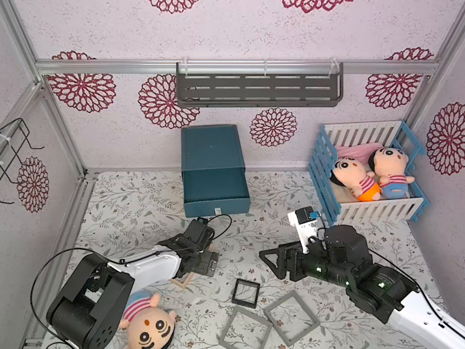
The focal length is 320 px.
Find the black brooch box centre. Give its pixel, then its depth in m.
(245, 293), 0.930 m
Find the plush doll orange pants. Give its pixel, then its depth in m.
(349, 173), 1.049 m
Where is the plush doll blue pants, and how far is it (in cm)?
(389, 163), 104.5 cm
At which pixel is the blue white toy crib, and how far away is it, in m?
(359, 171), 1.038 m
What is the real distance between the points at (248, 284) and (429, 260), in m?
0.601
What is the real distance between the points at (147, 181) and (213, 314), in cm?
56.4
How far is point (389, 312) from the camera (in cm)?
51.6
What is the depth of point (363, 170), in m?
1.050
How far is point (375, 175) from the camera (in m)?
1.077
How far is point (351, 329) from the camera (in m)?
0.860
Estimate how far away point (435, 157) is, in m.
1.010
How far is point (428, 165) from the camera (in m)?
1.037
